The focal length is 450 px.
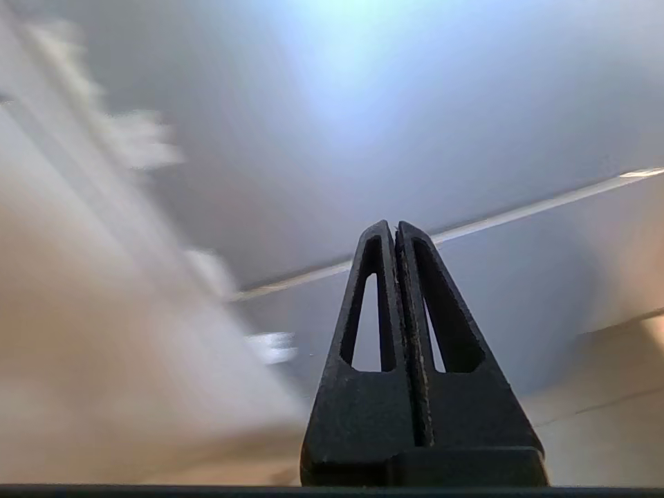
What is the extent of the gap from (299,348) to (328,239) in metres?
0.246

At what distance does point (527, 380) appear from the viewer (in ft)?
3.520

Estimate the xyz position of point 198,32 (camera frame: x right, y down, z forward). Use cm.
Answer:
(-9.7, -15.7, 33.2)

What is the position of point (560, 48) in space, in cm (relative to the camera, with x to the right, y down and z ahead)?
(21.0, -18.4, 40.3)

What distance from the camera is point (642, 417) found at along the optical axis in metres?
1.095

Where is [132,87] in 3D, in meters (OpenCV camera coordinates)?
(-0.153, -0.124, 0.354)

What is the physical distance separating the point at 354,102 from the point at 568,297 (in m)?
0.599

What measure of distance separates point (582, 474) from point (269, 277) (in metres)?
0.978

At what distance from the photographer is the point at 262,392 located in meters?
0.996

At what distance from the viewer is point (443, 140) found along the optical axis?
1.500ft

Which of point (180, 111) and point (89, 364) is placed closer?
point (180, 111)

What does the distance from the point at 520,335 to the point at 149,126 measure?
756mm

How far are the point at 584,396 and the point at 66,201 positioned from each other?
1.237 metres

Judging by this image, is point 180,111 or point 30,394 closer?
point 180,111

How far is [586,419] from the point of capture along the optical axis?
1122mm

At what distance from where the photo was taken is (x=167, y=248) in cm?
61.7

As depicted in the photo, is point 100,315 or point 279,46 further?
point 100,315

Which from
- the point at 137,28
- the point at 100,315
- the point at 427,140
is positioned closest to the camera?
the point at 137,28

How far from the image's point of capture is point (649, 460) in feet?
3.405

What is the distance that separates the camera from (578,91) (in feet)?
1.455

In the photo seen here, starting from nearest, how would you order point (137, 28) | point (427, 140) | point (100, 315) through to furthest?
point (137, 28), point (427, 140), point (100, 315)

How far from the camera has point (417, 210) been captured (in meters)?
0.532

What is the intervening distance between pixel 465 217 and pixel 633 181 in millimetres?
239
